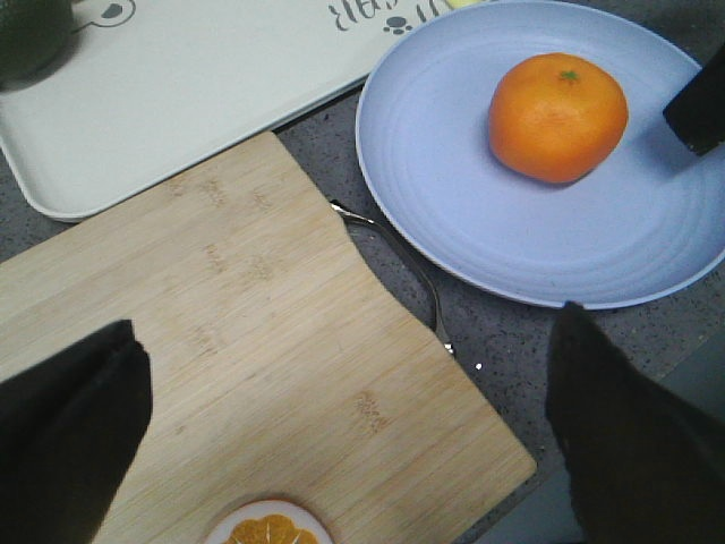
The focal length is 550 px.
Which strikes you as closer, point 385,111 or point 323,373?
point 323,373

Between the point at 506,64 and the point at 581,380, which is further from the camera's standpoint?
the point at 506,64

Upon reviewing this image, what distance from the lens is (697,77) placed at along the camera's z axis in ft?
0.946

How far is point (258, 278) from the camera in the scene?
293mm

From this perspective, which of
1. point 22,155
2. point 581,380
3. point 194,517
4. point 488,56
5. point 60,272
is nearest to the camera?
point 581,380

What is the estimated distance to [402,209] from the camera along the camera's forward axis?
0.318 m

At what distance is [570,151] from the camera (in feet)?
0.979

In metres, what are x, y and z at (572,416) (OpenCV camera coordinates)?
(0.035, 0.028, 0.093)

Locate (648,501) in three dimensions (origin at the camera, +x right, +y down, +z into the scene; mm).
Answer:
(38, 34, 75)

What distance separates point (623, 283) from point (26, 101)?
387mm

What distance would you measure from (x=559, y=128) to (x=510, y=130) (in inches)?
1.01

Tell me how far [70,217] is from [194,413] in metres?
0.137

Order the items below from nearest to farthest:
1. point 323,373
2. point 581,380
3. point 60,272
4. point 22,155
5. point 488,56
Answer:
1. point 581,380
2. point 323,373
3. point 60,272
4. point 22,155
5. point 488,56

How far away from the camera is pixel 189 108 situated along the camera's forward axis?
0.367 m

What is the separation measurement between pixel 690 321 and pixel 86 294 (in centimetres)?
31.8

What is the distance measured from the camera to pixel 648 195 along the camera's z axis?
13.14 inches

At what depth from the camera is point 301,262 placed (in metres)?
0.298

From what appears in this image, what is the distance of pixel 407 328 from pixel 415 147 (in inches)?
4.94

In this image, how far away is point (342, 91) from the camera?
36.9 cm

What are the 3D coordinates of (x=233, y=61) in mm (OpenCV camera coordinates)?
(-90, -128, 388)

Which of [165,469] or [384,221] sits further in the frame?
[384,221]

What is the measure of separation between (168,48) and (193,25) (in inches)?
1.07

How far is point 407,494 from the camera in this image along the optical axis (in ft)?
0.797
